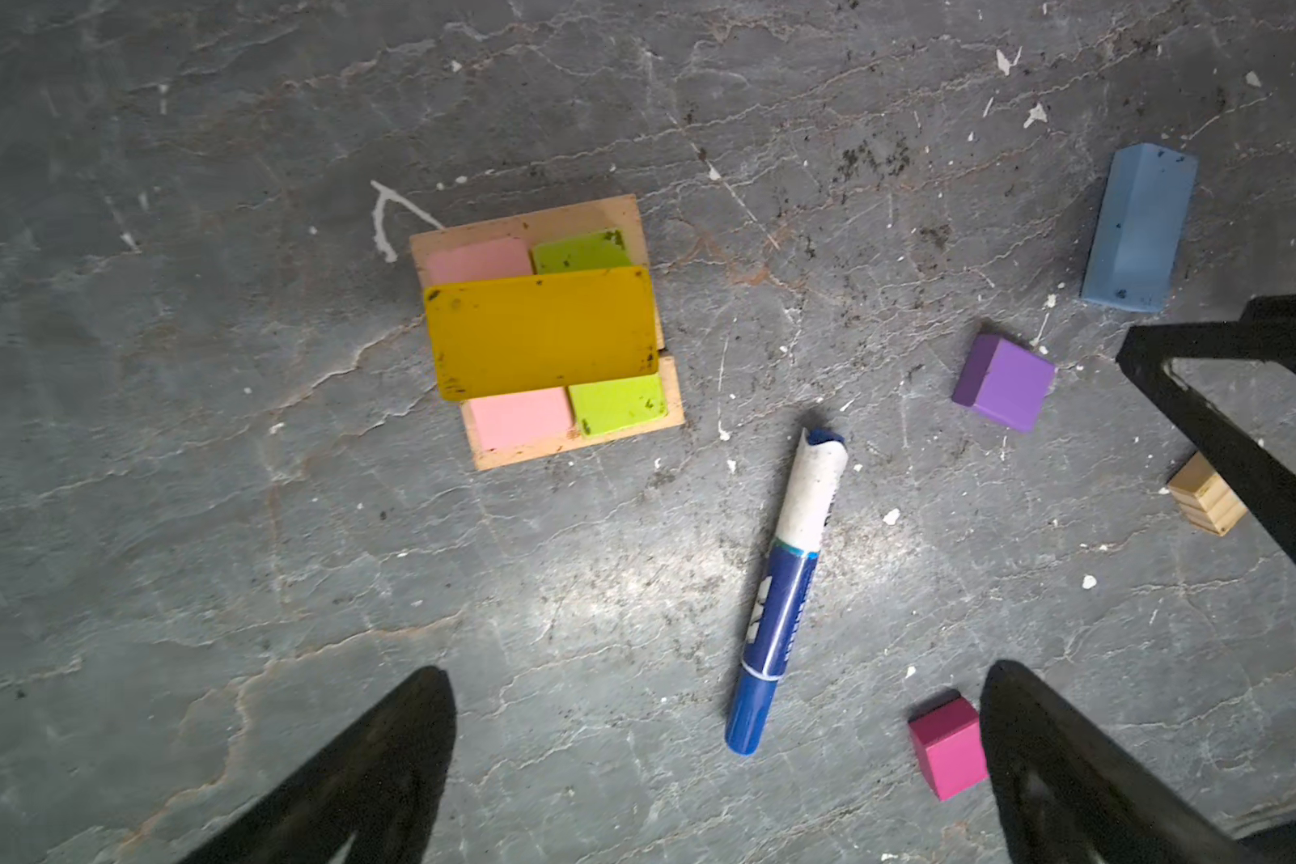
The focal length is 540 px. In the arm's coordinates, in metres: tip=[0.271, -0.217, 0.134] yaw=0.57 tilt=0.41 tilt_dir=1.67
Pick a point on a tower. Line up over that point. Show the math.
Tower: pixel (544, 334)
Spot straight below the gripper: (651, 494)
Error right in the picture ≈ -0.033 m
Error up in the picture ≈ 0.059 m
Picture right, in the arm's axes = (cos(yaw), sin(yaw)) = (cos(0.57), sin(0.57)) = (0.842, 0.540)
Picture up, in the arm's axes = (-sin(yaw), cos(yaw)) = (-0.540, 0.842)
Move = error right × picture right + error up × picture up = -0.033 × (0.842, 0.540) + 0.059 × (-0.540, 0.842) = (-0.060, 0.032) m
Target = tip + move = (0.271, -0.217) + (-0.060, 0.032) = (0.211, -0.185) m
Distance to move = √((-0.060)² + 0.032²) = 0.068 m
Lined up to begin with (within 0.02 m)? 0.068 ≥ 0.02, so no
